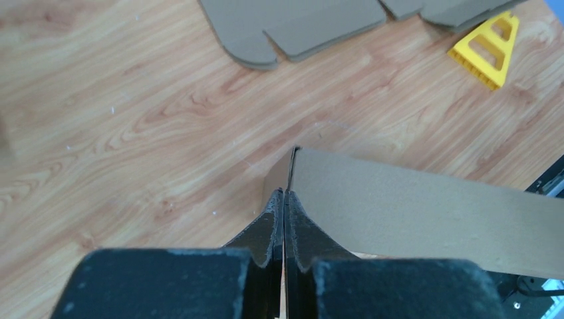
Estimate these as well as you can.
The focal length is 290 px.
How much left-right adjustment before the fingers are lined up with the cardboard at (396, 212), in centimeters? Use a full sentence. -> The off-center distance of the cardboard at (396, 212) from the gripper centerline is 6.5 cm right.
